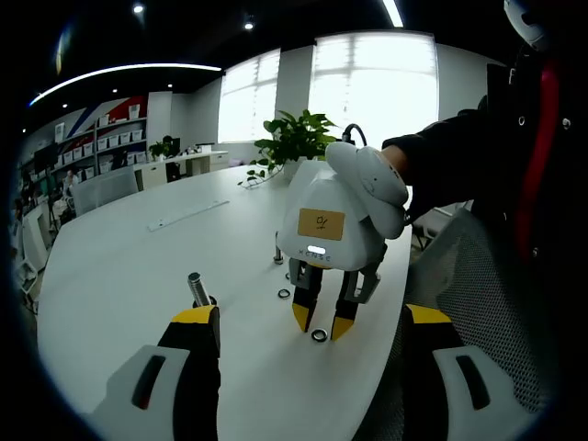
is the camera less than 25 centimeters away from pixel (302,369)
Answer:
yes
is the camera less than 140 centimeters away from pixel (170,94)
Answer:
no
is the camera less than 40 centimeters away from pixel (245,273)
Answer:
yes
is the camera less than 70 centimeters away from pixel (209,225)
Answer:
yes
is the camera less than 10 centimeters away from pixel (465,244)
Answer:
no
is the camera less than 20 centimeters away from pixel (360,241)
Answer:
yes
